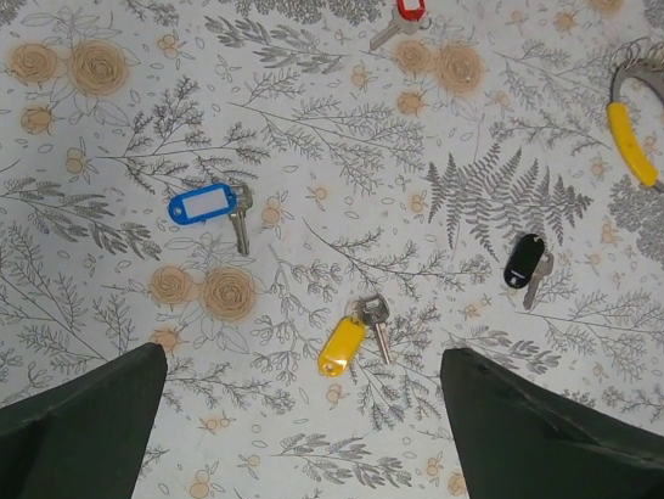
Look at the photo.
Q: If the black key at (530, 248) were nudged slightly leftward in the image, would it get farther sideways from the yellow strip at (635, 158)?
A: Yes
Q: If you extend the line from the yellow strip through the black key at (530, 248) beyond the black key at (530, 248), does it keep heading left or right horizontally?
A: Left
